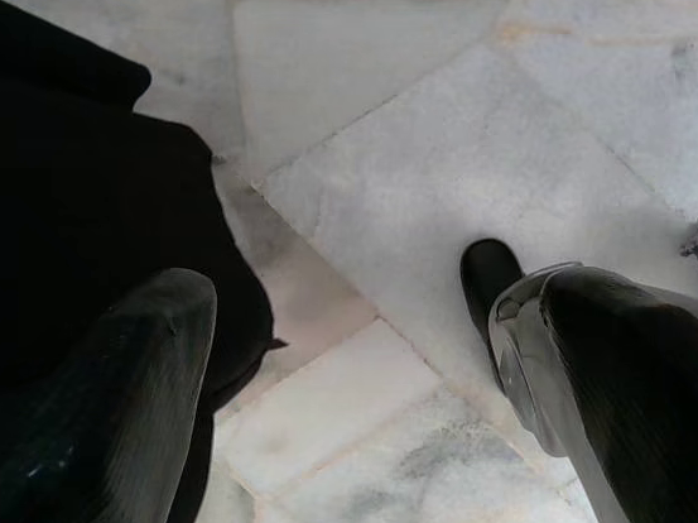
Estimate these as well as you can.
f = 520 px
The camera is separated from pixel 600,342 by 3.1 inches.
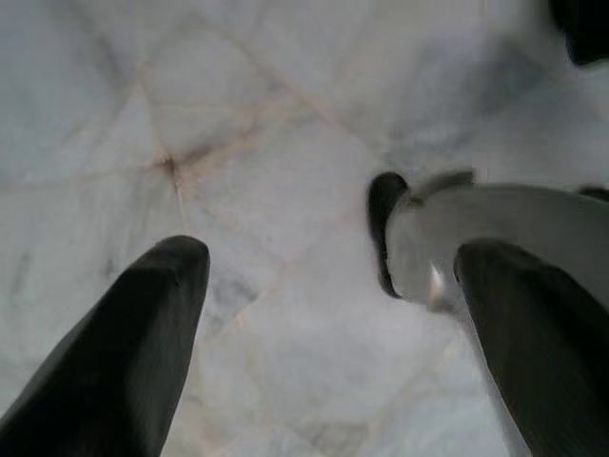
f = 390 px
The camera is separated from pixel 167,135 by 24.2 inches.
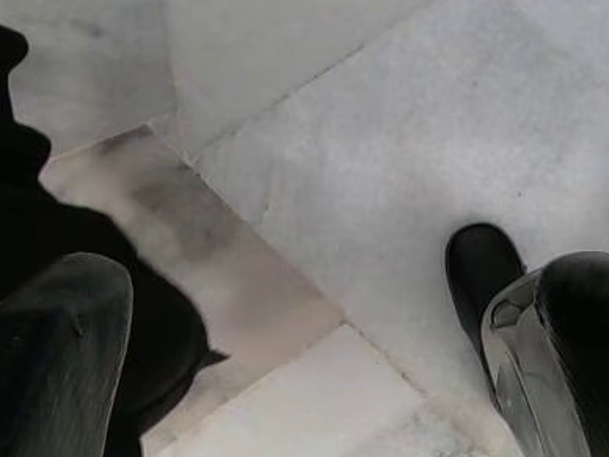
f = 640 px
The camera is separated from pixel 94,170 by 27.3 inches.
